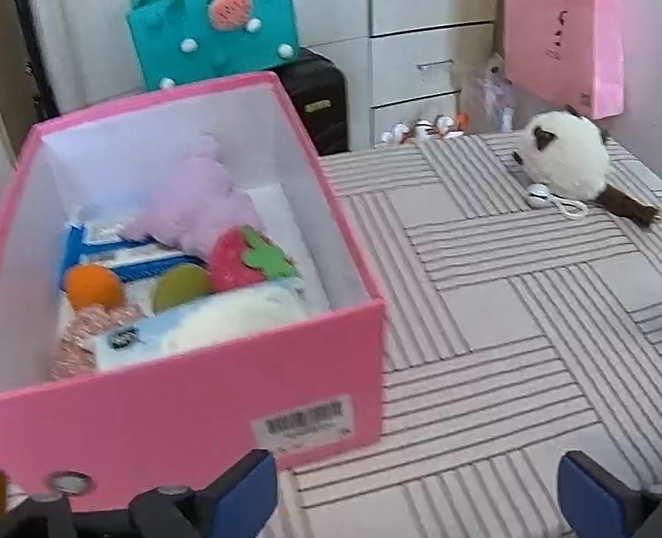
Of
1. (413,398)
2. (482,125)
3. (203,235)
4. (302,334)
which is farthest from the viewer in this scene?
(482,125)

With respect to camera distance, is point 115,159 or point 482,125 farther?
point 482,125

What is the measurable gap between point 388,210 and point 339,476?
0.783ft

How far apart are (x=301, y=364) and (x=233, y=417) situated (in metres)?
0.041

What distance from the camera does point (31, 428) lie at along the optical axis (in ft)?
0.716

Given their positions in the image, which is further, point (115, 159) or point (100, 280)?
point (115, 159)

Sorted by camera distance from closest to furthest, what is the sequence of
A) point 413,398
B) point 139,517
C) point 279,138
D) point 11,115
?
point 139,517 → point 413,398 → point 279,138 → point 11,115

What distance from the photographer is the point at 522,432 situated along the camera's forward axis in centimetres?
29.7

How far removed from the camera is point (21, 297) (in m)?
0.316

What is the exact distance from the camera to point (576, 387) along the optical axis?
1.041 ft

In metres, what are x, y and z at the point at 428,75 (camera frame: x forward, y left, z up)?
(1.332, -0.223, 0.475)

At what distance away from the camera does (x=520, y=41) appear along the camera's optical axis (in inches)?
42.89

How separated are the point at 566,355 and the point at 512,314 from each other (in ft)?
0.157

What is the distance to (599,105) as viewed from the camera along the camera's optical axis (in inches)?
37.02

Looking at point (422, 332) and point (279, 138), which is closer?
point (422, 332)

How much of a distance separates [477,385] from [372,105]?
1110 millimetres

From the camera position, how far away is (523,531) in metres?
0.253

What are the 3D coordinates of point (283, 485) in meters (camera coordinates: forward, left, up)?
(0.286, 0.027, -0.112)

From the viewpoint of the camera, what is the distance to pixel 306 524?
268 millimetres

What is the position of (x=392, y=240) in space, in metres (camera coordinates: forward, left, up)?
(0.435, -0.046, 0.022)

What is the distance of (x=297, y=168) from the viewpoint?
0.388 metres

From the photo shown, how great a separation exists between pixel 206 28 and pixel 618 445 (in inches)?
35.08

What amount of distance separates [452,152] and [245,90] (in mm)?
207
